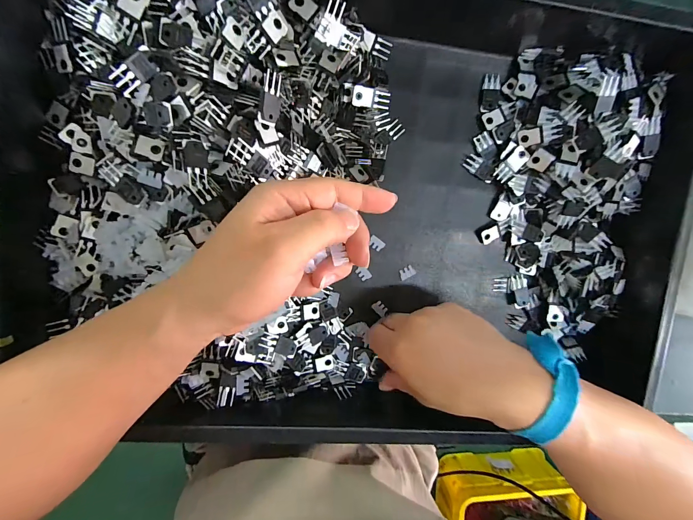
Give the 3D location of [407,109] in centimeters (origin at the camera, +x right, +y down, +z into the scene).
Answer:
(5.8, -14.2, 30.4)

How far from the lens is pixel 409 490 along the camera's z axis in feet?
1.163

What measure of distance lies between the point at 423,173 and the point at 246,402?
0.268m

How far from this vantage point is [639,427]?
24.5cm

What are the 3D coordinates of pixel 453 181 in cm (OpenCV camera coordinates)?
(10.6, -7.8, 32.0)

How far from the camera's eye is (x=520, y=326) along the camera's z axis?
344mm

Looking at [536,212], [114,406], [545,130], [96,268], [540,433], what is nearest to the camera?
[114,406]

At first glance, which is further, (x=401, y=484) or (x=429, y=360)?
(x=401, y=484)

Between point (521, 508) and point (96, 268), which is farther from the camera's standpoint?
point (521, 508)

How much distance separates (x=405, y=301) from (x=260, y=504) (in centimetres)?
21.6

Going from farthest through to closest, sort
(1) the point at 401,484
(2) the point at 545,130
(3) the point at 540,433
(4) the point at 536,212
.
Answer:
(1) the point at 401,484 → (4) the point at 536,212 → (2) the point at 545,130 → (3) the point at 540,433

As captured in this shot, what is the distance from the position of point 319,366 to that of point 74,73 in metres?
0.306

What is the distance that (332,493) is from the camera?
0.979 feet

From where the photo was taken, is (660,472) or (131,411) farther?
(660,472)

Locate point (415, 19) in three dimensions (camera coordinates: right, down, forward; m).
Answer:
(0.067, -0.232, 0.312)

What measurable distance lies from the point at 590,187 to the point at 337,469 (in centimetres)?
35.7

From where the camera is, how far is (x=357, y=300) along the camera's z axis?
0.326m

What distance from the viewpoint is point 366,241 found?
0.210 metres

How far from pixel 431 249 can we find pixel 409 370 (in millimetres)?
127

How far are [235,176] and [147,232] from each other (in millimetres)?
82

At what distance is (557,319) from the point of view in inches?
13.08

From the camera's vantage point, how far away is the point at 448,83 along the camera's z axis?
30.6cm

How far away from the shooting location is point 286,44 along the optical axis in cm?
23.7
